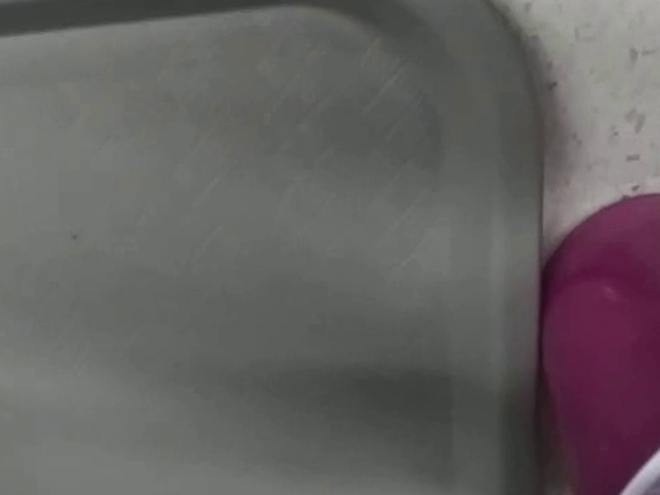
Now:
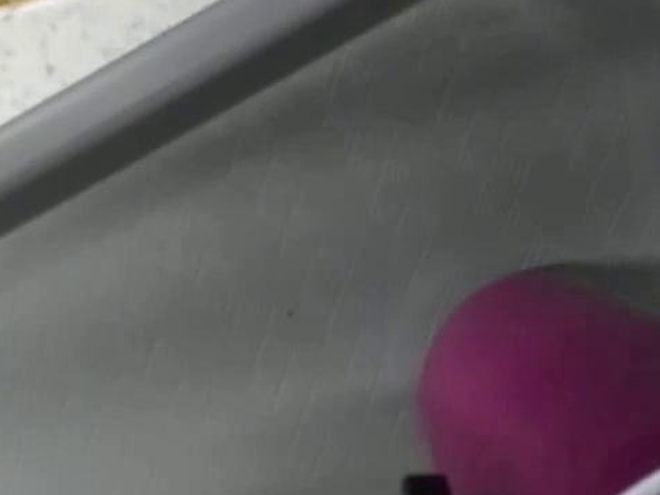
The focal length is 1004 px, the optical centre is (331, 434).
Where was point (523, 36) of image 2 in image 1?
[365, 75]
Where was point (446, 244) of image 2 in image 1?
[239, 230]
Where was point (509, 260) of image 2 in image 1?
[292, 267]
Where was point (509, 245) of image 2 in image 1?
[296, 254]
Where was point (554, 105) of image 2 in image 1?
[375, 147]
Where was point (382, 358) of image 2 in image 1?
[150, 308]
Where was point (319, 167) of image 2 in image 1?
[143, 115]
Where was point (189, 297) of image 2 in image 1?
out of view
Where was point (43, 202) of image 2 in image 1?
out of view
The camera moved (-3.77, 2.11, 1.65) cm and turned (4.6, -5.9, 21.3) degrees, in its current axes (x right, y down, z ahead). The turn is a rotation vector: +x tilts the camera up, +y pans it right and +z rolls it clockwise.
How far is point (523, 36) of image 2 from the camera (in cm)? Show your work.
In image 1: (365, 75)
Lens distortion: small
Corrected for the turn = (365, 75) rotated by (-4.6, 5.9, -21.3) degrees = (349, 154)
Shift in x = 349 - 523 = -174 px
Pixels from centre = 349 - 331 = 18 px
Depth = (focal length · move right - pixels from centre · move ahead) / shift = (1004 · (-3.77) - 18 · 1.65) / (-174) = (-3785.08 - 29.7) / (-174) = -3814.78 / (-174) = 21.9 cm
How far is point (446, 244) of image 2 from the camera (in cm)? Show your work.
In image 1: (239, 230)
Lens distortion: small
Corrected for the turn = (239, 230) rotated by (-4.6, 5.9, -21.3) degrees = (289, 340)
Shift in x = 289 - 446 = -157 px
Pixels from centre = 289 - 331 = -42 px
Depth = (focal length · move right - pixels from centre · move ahead) / shift = (1004 · (-3.77) - (-42) · 1.65) / (-157) = (-3785.08 - (-69.3)) / (-157) = -3715.78 / (-157) = 23.7 cm
